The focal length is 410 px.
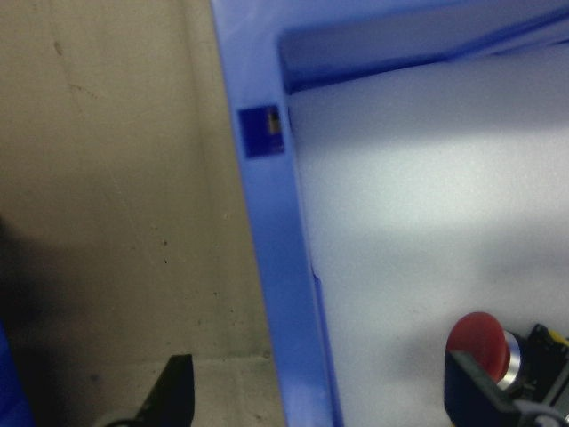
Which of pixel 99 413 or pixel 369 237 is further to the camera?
pixel 99 413

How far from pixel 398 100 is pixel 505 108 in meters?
0.051

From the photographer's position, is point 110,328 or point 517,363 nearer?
point 517,363

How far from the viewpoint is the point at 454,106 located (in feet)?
0.646

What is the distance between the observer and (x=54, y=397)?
9.91 inches

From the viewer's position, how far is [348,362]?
22.7cm

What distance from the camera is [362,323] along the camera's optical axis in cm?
22.2

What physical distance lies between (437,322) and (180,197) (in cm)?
15.3

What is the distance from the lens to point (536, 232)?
0.209 metres

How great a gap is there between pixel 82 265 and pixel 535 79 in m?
0.253

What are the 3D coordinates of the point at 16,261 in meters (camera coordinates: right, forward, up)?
(-0.153, 0.231, -0.028)

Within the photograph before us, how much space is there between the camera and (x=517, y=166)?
0.202m

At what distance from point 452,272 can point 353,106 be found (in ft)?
0.328

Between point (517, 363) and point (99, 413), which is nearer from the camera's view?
point (517, 363)

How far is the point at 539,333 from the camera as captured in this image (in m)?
0.202

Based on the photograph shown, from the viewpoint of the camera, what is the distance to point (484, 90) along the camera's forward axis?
0.195 meters

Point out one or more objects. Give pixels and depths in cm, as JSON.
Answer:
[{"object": "red button", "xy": [477, 341], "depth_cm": 19.6}]

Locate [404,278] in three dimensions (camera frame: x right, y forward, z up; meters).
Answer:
(0.061, 0.216, -0.035)
